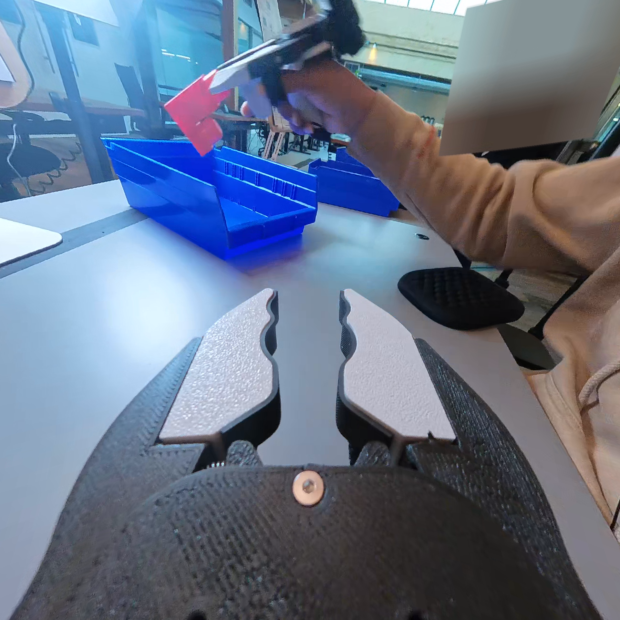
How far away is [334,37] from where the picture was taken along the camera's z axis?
11.45 inches

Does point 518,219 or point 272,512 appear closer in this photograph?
point 272,512

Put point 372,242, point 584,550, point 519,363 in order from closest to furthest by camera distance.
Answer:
1. point 584,550
2. point 519,363
3. point 372,242

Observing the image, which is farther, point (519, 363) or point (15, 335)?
point (519, 363)

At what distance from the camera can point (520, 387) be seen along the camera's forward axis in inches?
10.55

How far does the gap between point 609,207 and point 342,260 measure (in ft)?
1.051

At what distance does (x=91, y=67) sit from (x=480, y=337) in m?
6.033

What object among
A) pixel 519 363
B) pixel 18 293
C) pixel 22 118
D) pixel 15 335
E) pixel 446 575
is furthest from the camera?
pixel 22 118

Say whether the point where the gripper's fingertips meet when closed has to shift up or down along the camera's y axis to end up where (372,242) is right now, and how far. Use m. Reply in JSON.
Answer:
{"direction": "up", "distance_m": 0.131}

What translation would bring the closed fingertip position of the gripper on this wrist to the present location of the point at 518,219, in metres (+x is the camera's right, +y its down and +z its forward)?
(0.284, -0.114, 0.210)

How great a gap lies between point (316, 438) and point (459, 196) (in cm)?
37.4

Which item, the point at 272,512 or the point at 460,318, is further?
the point at 460,318

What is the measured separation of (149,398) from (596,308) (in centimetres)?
44.3

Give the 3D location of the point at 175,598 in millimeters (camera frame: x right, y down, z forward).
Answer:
(-19, 42, 38)

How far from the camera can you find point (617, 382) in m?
0.225

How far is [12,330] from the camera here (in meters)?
0.223

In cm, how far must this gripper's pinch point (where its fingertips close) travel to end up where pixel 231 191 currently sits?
52.4

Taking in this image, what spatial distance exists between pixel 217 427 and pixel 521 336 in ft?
1.902

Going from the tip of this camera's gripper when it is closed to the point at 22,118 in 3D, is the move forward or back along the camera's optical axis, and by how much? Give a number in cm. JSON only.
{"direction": "forward", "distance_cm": 124.0}

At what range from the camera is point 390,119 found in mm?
337

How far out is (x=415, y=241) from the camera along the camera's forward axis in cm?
57.5

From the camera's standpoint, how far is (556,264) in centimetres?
36.7

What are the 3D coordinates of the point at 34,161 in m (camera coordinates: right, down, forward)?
(-1.644, -0.882, 1.550)

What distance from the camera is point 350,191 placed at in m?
0.686

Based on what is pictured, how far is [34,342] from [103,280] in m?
0.099

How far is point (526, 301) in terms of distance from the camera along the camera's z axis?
80.91 inches

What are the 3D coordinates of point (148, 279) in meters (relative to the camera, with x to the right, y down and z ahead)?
(-0.194, -0.037, 0.311)
